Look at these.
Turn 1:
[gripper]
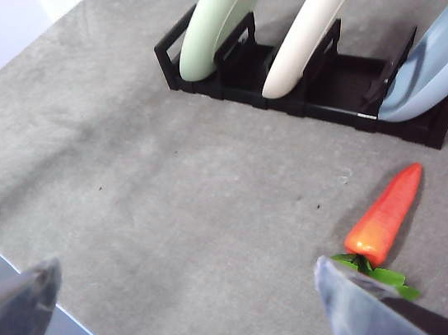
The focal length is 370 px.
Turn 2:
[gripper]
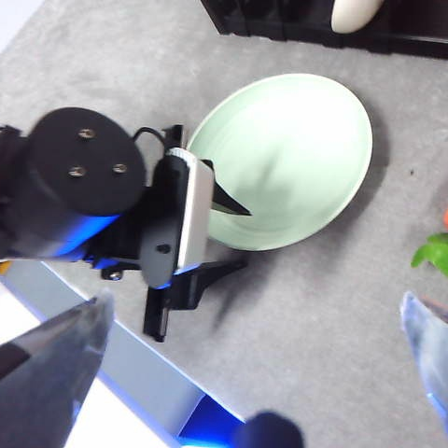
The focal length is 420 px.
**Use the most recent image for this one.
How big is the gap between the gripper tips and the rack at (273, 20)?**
445 millimeters.

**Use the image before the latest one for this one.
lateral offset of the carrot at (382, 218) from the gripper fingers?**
185 millimeters right.

